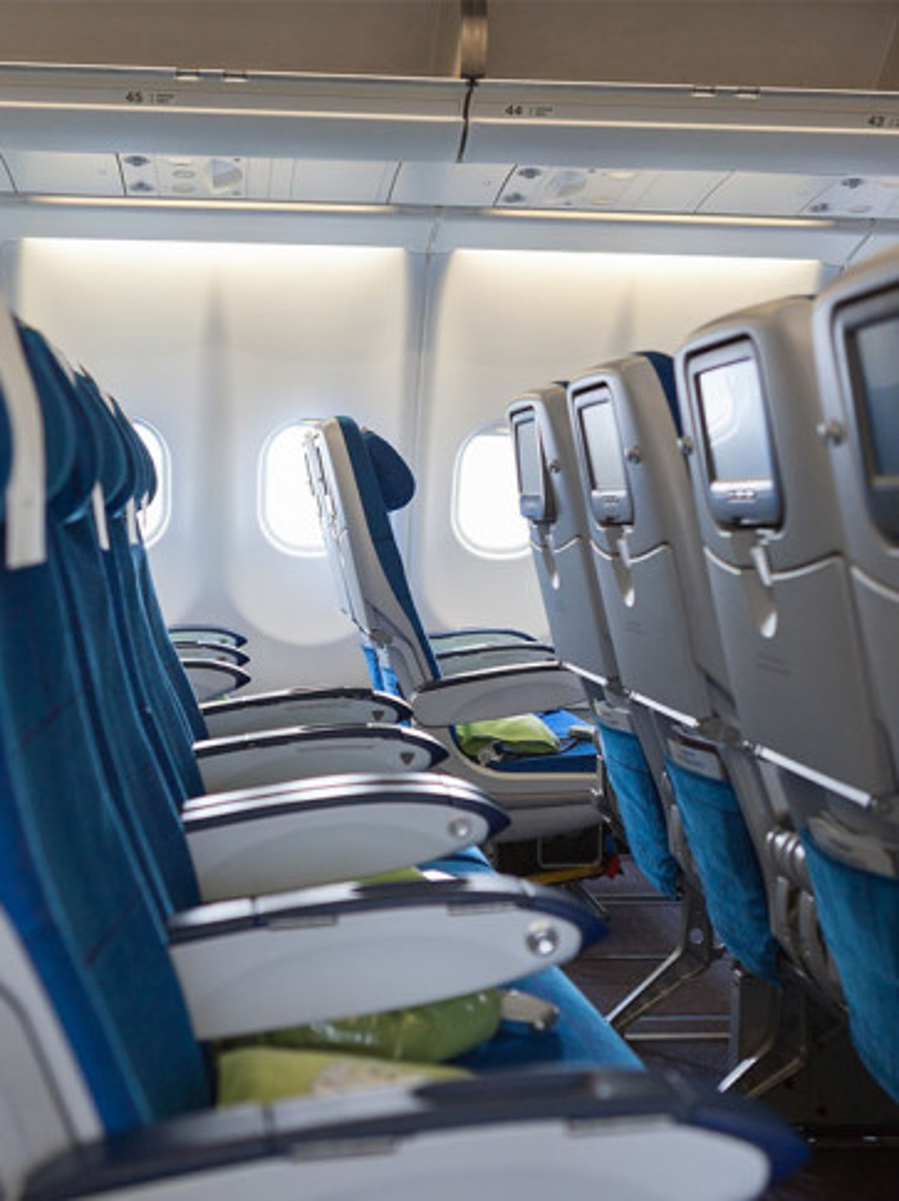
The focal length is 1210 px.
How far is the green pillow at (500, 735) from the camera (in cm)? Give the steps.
Edge pixels: (457, 745), (555, 732)
Actual span ~ 34.9 cm
Span in pixels = sqrt((555 - 457)**2 + (745 - 732)**2) = 99 px
Depth = focal length * actual span / span in pixels = 1210 * 34.9 / 99 = 426.6 cm
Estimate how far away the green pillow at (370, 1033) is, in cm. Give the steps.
Edge pixels: (260, 1043), (502, 996)
Actual span ~ 31.2 cm
Span in pixels = sqrt((502 - 260)**2 + (1043 - 996)**2) = 247 px
Depth = focal length * actual span / span in pixels = 1210 * 31.2 / 247 = 152.8 cm
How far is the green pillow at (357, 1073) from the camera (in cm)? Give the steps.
Edge pixels: (217, 1089), (465, 1071)
Actual span ~ 27.2 cm
Span in pixels = sqrt((465 - 217)**2 + (1089 - 1071)**2) = 249 px
Depth = focal length * actual span / span in pixels = 1210 * 27.2 / 249 = 132.2 cm
